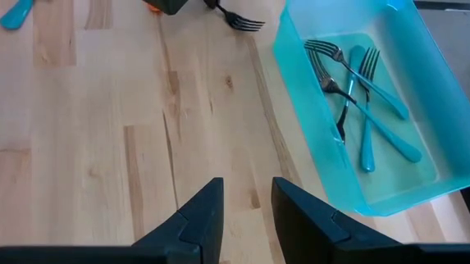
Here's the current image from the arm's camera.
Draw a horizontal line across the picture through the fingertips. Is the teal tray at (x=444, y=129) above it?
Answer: Yes.
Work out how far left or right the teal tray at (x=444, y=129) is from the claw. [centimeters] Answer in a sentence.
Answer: Centering the tool tip on the teal tray at (x=444, y=129) calls for a sideways translation of 26.5cm right.
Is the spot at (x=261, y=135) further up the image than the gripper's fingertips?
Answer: Yes.
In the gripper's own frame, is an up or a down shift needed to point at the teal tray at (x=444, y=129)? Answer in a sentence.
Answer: For pointing at the teal tray at (x=444, y=129), the required vertical shift in the tool frame is down.
